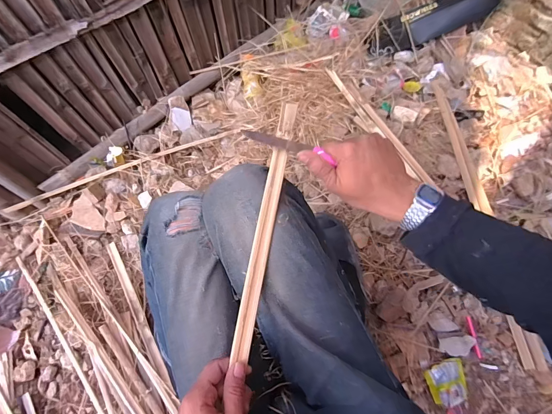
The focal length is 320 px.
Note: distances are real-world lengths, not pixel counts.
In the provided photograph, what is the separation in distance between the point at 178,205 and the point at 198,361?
0.207 m

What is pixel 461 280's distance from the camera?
1.271 feet

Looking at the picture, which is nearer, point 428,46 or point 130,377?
point 130,377

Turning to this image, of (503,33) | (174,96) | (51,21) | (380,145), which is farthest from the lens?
(503,33)

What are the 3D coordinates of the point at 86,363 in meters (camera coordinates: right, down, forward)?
(-0.489, 0.404, 0.774)

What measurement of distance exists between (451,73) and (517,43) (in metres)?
0.239

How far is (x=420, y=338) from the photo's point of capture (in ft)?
2.467

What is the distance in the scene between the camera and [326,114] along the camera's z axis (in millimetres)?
995

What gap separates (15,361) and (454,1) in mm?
1635

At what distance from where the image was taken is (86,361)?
778 mm

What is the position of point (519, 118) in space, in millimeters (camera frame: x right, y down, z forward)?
(711, -255, 968)

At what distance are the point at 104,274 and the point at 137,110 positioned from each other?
0.497 meters

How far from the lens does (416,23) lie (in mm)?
1045

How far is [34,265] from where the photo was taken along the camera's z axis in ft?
2.726

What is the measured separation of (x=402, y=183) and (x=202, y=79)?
32.95 inches

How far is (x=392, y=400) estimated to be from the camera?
382mm

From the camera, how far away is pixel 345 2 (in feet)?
3.815

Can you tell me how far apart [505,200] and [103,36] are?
3.699ft

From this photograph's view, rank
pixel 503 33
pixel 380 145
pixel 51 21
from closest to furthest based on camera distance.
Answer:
1. pixel 380 145
2. pixel 51 21
3. pixel 503 33

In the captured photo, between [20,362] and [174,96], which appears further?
[174,96]

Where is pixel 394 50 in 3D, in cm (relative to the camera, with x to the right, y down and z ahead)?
(37.6, -49.9, 105.6)

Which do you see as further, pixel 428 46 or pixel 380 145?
pixel 428 46

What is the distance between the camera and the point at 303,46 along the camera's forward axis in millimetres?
1043
